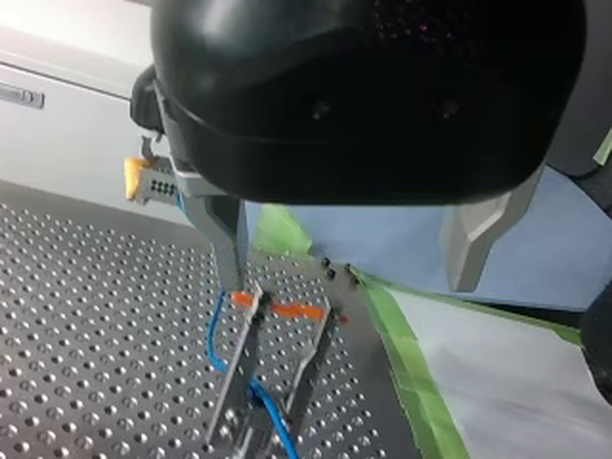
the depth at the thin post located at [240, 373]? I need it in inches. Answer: 7.7 in.
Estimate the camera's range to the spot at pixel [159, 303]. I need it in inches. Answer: 19.2 in.
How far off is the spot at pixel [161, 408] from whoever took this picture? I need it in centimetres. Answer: 37.0 cm.
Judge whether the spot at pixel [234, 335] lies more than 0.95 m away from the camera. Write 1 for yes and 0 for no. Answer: 0
